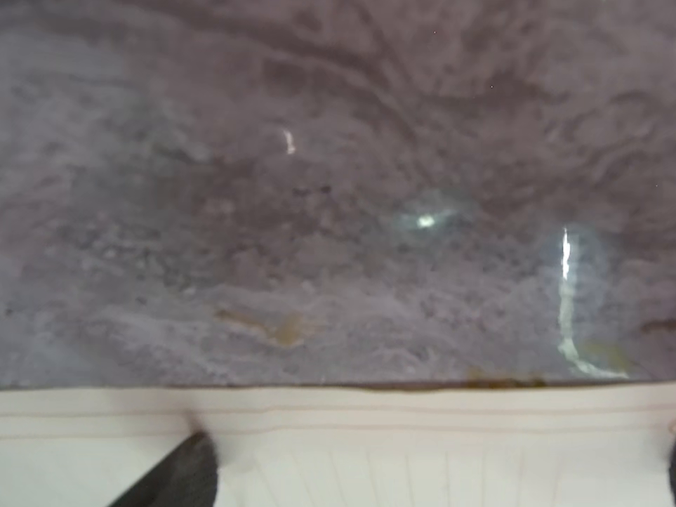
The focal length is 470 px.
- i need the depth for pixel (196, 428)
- about 107 millimetres
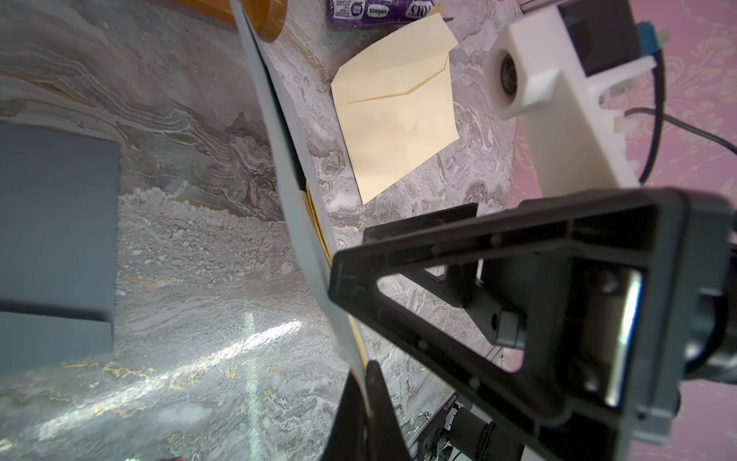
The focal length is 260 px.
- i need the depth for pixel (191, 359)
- about 178 millimetres
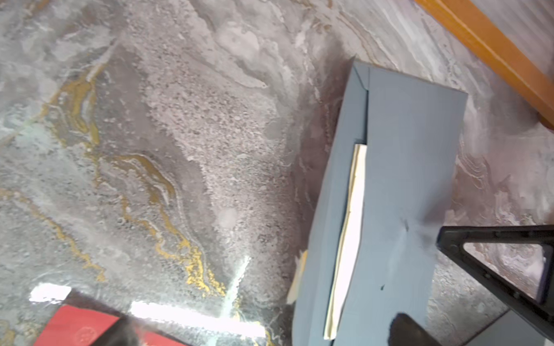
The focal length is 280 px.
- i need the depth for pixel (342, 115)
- about 178 millimetres
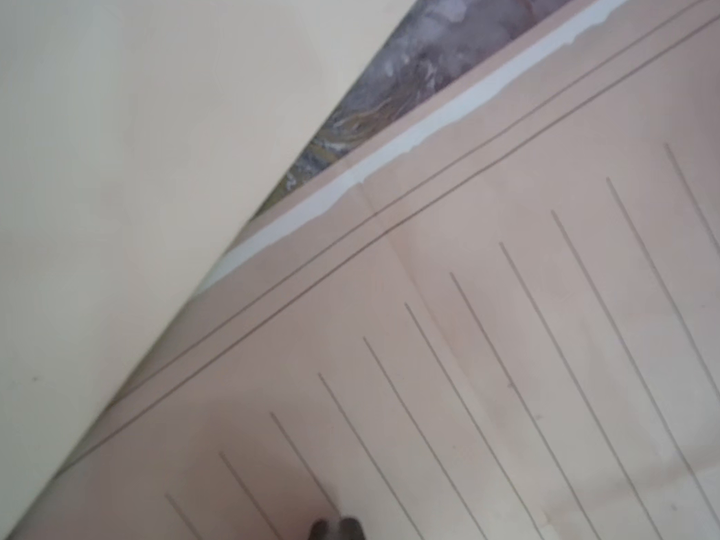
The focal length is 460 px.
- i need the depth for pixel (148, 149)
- about 86 millimetres
